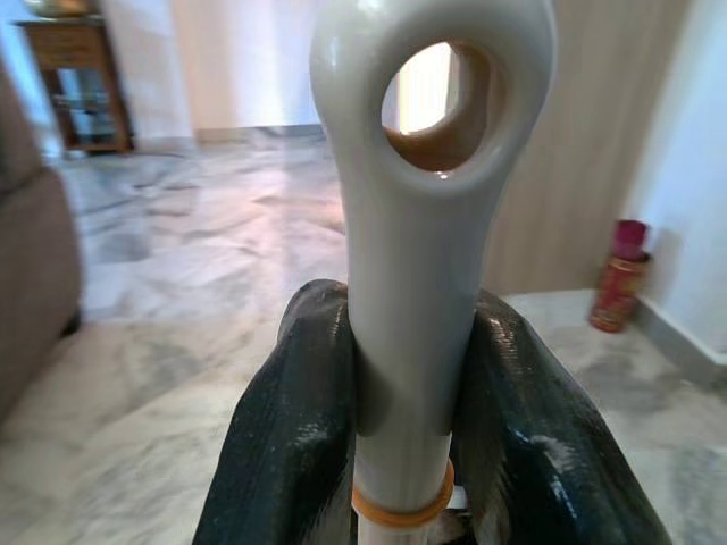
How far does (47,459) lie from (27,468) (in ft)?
0.105

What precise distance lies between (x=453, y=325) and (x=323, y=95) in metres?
0.037

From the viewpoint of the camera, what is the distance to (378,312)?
67 mm

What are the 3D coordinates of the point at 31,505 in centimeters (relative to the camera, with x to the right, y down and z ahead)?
(-60.9, 42.9, 83.4)

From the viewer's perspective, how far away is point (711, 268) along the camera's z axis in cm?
102.9

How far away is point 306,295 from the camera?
0.288 ft

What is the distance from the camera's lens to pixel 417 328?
0.221 ft

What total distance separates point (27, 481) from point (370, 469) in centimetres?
106.6

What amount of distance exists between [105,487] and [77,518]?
5.9 centimetres

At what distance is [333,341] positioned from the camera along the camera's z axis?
0.223ft

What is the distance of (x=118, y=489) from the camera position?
2.791 feet

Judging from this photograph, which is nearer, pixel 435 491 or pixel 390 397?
pixel 390 397

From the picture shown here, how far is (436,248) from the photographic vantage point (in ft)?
0.202

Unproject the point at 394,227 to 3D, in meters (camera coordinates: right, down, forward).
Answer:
(0.004, -0.005, 0.061)

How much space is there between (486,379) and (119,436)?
1.054 m

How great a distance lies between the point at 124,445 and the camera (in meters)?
0.916

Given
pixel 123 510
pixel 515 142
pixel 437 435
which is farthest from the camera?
pixel 123 510

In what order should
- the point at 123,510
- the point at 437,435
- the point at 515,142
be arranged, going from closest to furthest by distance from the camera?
the point at 515,142
the point at 437,435
the point at 123,510

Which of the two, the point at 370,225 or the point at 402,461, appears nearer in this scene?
the point at 370,225

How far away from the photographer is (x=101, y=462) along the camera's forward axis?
2.915 feet

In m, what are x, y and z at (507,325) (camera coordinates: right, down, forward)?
(0.023, 0.009, 0.076)

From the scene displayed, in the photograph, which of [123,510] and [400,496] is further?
[123,510]

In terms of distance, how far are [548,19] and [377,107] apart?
0.081 ft
